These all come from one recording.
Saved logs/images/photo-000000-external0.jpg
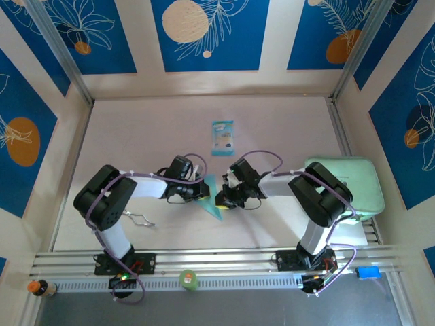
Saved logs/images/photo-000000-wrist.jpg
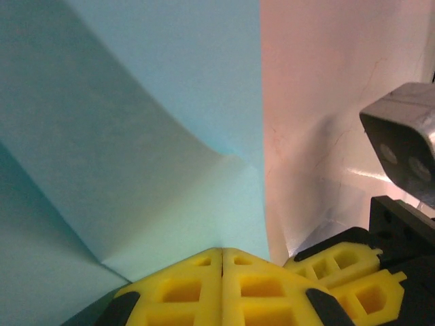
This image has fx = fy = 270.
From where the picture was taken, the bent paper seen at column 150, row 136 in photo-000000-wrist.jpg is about 6.3 cm away.
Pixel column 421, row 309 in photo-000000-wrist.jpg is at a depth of 9.1 cm.
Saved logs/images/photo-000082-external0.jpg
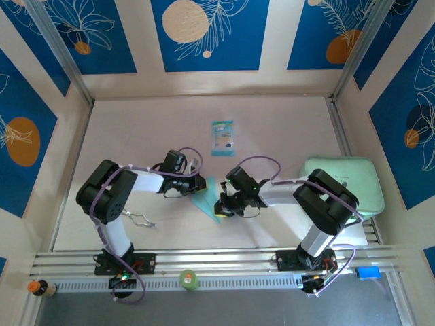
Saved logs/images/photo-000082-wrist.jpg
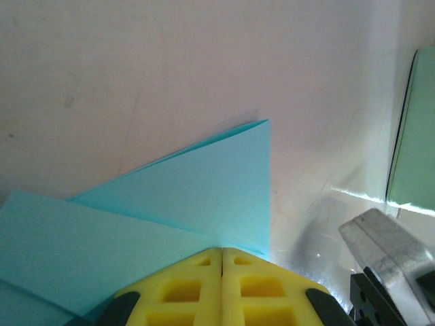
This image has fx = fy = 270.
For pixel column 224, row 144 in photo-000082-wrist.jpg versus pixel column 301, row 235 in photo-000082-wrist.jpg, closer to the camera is pixel column 224, row 144 in photo-000082-wrist.jpg.
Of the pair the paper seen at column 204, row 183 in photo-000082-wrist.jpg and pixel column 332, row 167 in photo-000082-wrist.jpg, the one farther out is pixel column 332, row 167 in photo-000082-wrist.jpg.
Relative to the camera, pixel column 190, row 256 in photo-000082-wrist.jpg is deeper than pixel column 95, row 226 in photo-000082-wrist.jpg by 2.5 cm.
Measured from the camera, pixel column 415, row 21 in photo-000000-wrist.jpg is 20.2 cm away.
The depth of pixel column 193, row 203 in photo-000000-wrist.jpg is 7.9 cm.
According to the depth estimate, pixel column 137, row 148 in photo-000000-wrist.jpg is 6.2 cm from the camera.
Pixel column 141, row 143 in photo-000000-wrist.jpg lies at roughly 6.2 cm from the camera.
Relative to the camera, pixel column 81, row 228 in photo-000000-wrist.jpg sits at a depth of 5.7 cm.
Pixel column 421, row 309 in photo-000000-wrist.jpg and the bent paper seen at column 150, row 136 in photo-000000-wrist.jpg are 10.6 cm apart.
